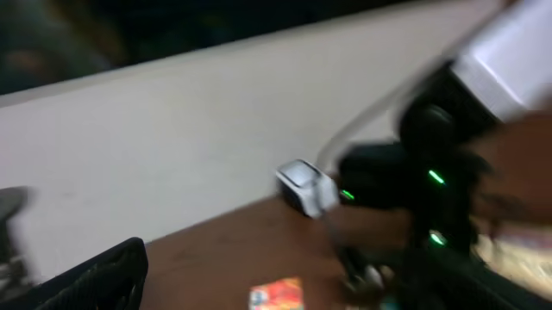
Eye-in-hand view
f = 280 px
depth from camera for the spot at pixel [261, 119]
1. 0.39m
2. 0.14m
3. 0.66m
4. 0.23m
3.
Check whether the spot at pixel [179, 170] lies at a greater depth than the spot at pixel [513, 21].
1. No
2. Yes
2.
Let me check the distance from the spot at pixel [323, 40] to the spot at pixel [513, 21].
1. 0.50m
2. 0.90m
1.
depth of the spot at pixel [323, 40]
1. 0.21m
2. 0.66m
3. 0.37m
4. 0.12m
2.
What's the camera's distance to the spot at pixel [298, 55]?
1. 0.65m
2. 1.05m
1.
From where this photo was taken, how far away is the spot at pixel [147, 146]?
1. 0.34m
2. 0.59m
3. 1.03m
2.
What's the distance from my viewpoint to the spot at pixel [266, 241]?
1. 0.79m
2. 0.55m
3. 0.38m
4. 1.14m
2.
